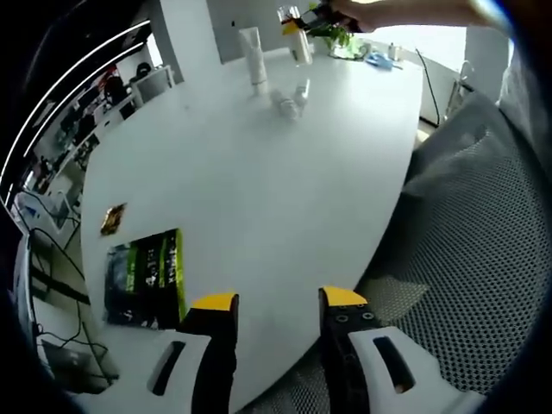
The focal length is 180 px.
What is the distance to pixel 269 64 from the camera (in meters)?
0.659

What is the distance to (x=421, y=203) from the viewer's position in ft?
0.601

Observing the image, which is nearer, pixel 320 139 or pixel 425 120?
pixel 320 139

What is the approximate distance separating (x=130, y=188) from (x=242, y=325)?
0.312m

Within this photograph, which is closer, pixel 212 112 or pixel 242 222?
pixel 242 222

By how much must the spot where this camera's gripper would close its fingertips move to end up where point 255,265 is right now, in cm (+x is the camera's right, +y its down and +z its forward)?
(-2.0, 0.4, 3.9)

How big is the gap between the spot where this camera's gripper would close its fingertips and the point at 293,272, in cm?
3.6

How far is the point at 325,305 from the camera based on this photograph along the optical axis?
0.279 feet

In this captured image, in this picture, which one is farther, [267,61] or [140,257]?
[267,61]

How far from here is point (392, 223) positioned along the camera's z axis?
176mm

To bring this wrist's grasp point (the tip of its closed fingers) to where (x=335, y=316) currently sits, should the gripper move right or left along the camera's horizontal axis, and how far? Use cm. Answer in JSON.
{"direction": "right", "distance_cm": 3.0}

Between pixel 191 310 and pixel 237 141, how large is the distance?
0.861ft

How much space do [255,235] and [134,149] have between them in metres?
0.445

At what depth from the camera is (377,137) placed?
25.5cm

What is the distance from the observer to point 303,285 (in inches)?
5.83

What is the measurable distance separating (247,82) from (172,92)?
0.481m

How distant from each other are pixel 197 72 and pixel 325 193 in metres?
3.006

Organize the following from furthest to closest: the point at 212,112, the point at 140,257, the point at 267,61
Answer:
the point at 267,61
the point at 212,112
the point at 140,257

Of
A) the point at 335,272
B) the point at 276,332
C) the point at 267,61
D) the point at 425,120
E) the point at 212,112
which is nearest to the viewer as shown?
the point at 276,332

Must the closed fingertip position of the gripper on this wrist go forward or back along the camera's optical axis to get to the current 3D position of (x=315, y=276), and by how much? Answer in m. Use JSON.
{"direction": "forward", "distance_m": 0.027}

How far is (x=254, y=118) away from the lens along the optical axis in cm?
32.1

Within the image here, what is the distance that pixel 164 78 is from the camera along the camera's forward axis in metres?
1.252

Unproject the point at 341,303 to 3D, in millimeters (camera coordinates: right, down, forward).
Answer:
(33, 51, 84)

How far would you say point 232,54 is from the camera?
2.308m

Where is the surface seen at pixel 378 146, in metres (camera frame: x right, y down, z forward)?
(0.152, -0.094, 0.242)

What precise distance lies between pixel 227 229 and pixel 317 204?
0.329ft

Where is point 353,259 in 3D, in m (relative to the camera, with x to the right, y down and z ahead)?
(0.068, 0.048, 0.156)
